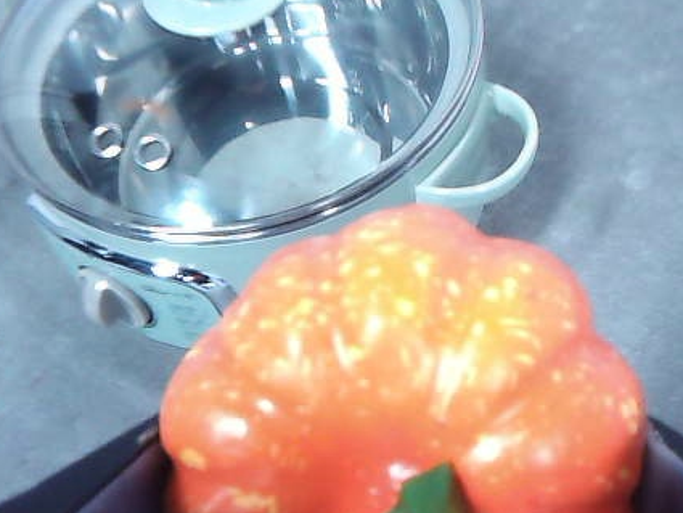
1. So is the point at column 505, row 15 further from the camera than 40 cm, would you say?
yes
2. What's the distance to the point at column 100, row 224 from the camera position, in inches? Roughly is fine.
13 in
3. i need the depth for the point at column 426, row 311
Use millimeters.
111 mm
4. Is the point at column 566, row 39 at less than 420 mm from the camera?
no
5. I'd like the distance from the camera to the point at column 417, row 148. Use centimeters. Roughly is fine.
31 cm
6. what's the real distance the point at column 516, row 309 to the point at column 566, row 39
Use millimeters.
471 mm
